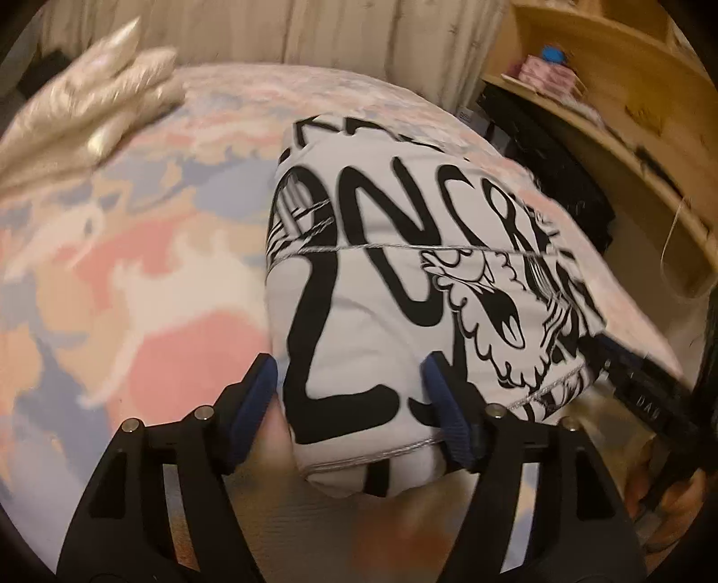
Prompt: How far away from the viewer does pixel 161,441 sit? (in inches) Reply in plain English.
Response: From the viewpoint of this photo, pixel 161,441 is 2 in away.

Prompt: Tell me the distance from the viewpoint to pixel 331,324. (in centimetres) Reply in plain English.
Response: Pixel 331,324 is at a depth of 13 cm.

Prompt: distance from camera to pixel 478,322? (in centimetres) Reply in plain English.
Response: Measured from the camera, pixel 478,322 is 15 cm away.

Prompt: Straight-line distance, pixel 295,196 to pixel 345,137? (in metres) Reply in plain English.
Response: Between pixel 295,196 and pixel 345,137, the distance is 0.08 m.

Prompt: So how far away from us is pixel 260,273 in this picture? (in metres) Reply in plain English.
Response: Pixel 260,273 has a depth from the camera of 0.18 m.

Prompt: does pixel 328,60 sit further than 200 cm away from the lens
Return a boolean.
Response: False

